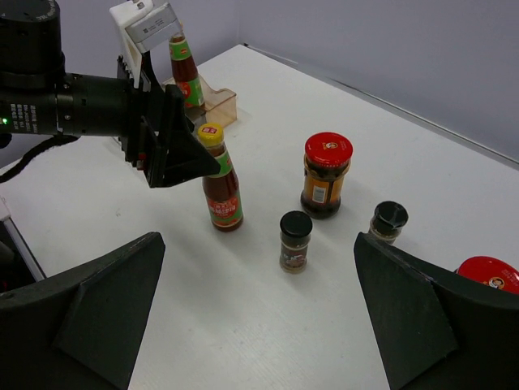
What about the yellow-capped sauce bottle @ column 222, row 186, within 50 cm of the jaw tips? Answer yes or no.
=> yes
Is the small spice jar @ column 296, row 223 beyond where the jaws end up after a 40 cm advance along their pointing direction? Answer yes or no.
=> no
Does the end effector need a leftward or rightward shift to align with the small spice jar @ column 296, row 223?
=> right
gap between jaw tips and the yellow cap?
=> 26 cm
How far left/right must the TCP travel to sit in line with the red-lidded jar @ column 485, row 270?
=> right by 23 cm
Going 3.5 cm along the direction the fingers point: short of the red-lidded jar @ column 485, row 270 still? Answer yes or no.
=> yes
